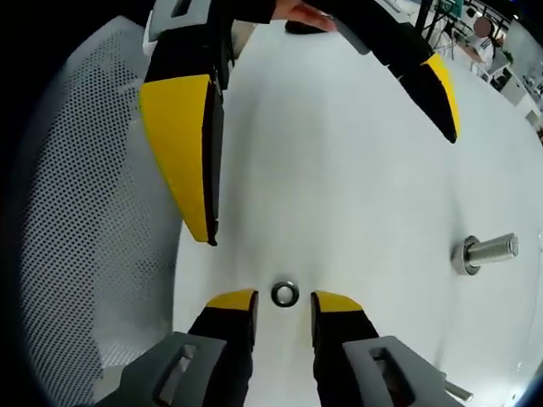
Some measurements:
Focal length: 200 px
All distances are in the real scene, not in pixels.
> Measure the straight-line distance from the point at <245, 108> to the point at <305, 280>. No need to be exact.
Approximately 168 mm
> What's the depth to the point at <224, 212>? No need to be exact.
Approximately 148 mm
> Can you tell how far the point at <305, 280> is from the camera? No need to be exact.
Approximately 126 mm
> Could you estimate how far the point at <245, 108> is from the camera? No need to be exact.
Approximately 184 mm
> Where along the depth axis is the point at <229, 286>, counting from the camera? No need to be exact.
Approximately 130 mm
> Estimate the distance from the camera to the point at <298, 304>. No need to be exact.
Approximately 121 mm
